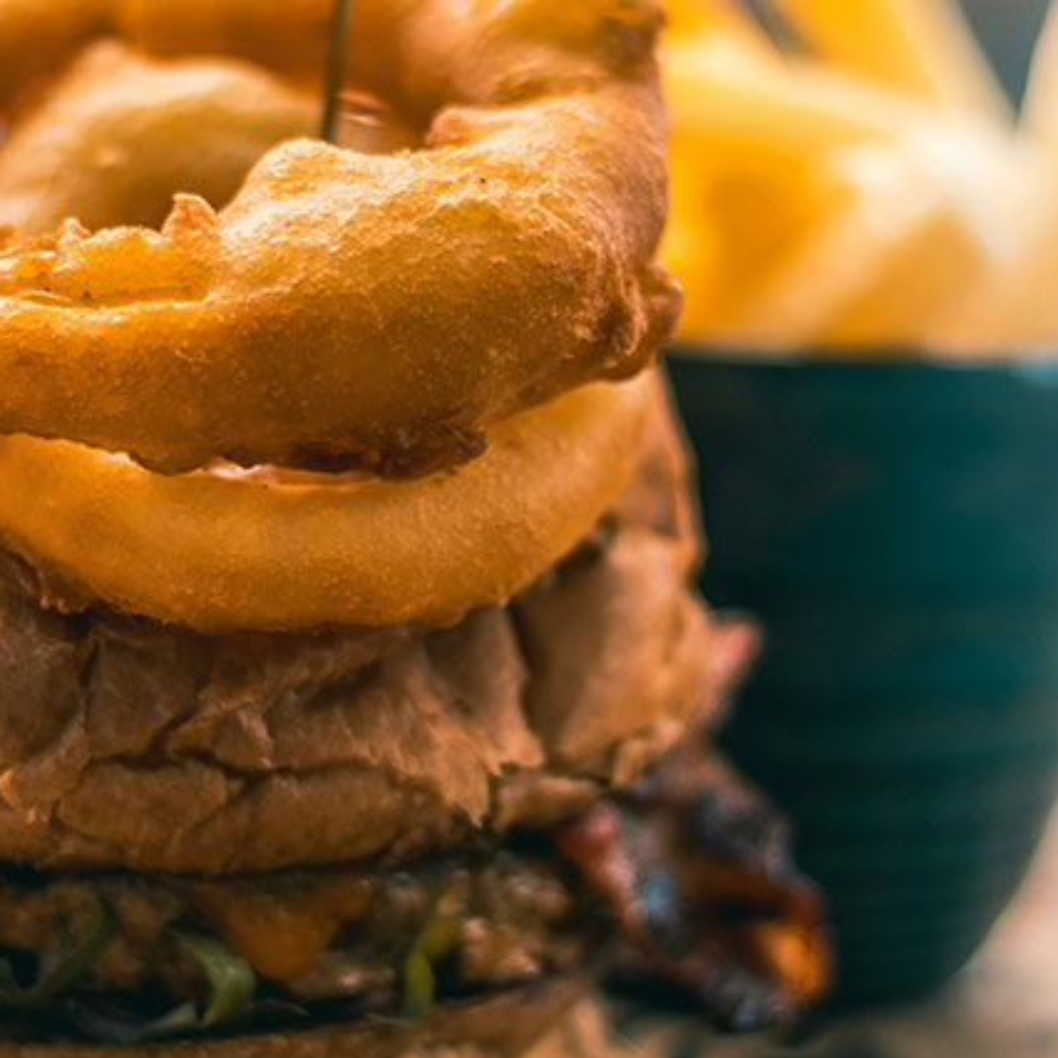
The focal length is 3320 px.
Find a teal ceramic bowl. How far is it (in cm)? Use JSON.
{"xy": [925, 607], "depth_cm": 44.3}
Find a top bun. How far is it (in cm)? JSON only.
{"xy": [115, 691], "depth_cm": 33.9}
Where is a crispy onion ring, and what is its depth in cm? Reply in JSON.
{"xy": [291, 520], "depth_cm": 32.9}
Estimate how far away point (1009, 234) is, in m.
0.44
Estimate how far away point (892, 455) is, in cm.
43.7
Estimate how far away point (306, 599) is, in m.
0.33
